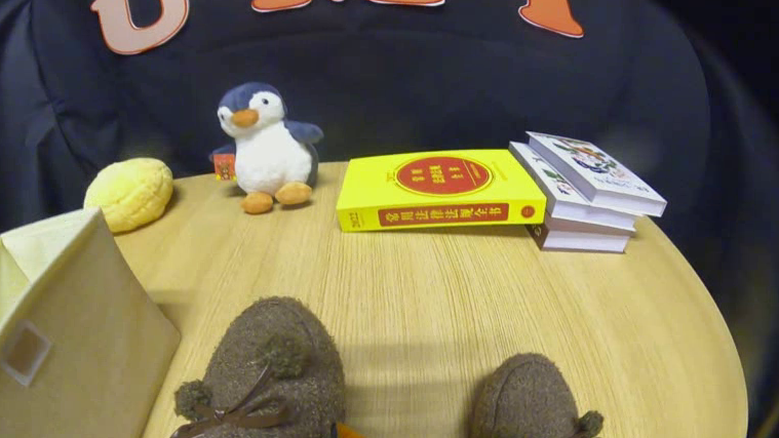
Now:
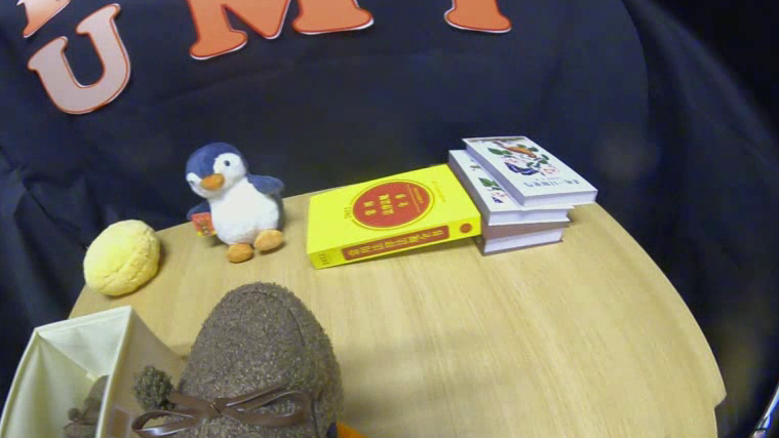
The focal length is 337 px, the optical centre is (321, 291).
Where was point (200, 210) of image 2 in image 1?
[224, 151]
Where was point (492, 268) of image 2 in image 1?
[551, 265]
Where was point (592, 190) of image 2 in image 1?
[662, 201]
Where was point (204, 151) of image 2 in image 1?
[244, 87]
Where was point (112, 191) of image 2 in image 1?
[141, 133]
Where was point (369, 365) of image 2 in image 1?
[393, 344]
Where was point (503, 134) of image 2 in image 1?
[567, 136]
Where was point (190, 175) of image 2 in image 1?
[222, 109]
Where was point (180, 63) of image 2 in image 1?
[239, 13]
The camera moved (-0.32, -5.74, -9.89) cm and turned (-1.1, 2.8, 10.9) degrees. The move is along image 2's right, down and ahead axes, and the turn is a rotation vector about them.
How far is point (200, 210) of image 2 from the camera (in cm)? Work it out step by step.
Same point in image 1: (224, 151)
Lens distortion: too large to triangulate
Estimated depth ≈ 55.9 cm
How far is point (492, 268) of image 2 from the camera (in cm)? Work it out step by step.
Same point in image 1: (551, 265)
Lens distortion: too large to triangulate
Estimated depth ≈ 45.6 cm
